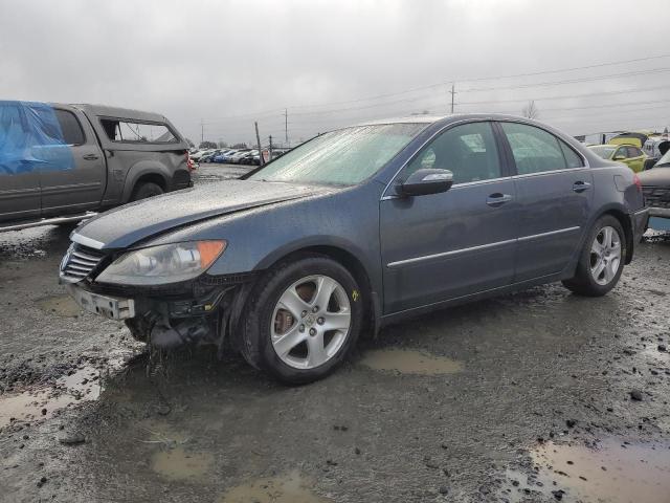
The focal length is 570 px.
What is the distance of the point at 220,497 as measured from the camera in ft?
7.49

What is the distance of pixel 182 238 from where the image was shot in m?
2.93

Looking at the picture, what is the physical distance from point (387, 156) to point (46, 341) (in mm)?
2725

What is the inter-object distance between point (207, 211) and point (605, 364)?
103 inches

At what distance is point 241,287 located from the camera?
119 inches

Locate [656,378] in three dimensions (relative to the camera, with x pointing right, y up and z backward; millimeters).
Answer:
(1898, -750, -3361)

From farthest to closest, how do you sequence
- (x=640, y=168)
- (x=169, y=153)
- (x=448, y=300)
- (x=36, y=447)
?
(x=640, y=168), (x=169, y=153), (x=448, y=300), (x=36, y=447)

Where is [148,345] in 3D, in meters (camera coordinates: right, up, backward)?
(-1.06, -0.53, -3.24)

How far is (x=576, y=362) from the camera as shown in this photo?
11.8 feet

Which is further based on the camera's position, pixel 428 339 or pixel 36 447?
pixel 428 339

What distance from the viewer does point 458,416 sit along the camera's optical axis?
2904mm

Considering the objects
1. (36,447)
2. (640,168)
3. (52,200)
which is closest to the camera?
(36,447)

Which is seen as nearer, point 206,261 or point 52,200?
point 206,261

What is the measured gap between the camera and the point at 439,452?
2.59 meters

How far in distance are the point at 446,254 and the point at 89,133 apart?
586 cm

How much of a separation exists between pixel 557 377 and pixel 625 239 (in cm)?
228

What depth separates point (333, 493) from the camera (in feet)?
7.54

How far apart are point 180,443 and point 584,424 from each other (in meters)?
1.97

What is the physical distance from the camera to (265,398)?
309 centimetres

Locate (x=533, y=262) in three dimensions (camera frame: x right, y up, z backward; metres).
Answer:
(1.49, -0.08, -4.29)

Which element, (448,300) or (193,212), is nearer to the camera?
(193,212)

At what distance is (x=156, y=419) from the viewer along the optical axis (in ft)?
9.49

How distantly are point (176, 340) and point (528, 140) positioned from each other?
305cm
